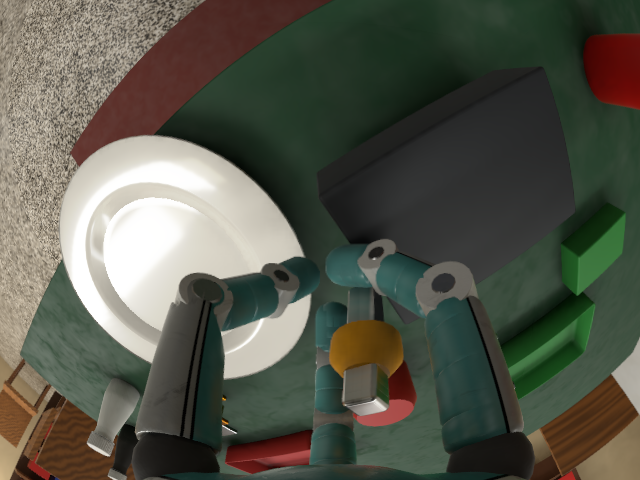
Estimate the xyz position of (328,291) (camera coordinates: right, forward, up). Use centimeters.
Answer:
(0.7, 21.6, -4.1)

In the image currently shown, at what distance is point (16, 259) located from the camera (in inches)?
40.87

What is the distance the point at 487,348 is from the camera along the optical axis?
0.052 metres

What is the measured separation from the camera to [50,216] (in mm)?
937

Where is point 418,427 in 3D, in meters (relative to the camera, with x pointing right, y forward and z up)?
(0.154, 0.347, -0.293)

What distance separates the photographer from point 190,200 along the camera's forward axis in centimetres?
16.8

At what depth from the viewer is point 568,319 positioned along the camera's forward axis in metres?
0.219

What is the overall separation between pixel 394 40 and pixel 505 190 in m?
0.111

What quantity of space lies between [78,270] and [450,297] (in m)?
0.278

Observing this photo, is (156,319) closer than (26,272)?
Yes

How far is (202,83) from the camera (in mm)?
758

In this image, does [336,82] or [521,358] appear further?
[521,358]

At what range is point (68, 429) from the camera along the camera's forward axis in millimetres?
571

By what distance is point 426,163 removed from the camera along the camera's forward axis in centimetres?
10.6

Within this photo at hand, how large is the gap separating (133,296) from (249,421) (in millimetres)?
235

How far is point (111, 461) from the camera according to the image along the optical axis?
0.642 metres

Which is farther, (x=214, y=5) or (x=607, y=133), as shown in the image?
(x=214, y=5)

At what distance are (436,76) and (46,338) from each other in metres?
0.563

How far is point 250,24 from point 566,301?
1.021m

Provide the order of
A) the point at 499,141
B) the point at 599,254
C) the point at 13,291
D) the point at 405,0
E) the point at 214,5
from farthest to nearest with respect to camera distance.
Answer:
1. the point at 13,291
2. the point at 214,5
3. the point at 599,254
4. the point at 405,0
5. the point at 499,141

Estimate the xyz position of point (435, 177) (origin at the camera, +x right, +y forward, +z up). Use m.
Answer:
(0.049, 0.109, 0.026)

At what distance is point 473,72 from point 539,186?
9.2cm

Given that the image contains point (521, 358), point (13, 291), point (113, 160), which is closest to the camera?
point (113, 160)
